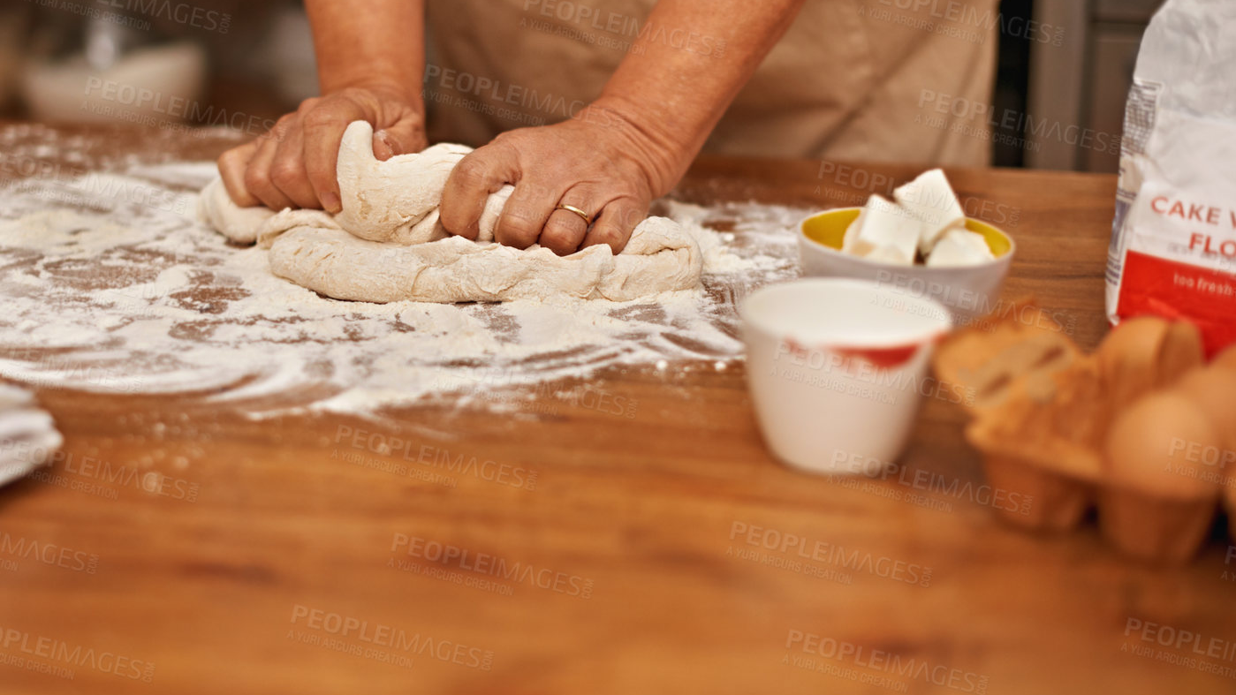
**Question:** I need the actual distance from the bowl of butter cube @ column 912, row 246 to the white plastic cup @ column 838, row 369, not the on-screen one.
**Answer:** 13.8 cm

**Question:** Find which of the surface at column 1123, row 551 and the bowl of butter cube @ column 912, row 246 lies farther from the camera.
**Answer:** the bowl of butter cube @ column 912, row 246

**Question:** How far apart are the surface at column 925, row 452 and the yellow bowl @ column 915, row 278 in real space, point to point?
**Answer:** 9.2 cm

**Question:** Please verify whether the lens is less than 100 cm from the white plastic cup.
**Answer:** yes

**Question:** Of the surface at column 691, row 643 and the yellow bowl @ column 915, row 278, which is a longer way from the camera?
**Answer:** the yellow bowl @ column 915, row 278

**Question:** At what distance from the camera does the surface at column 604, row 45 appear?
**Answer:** 122.7 cm

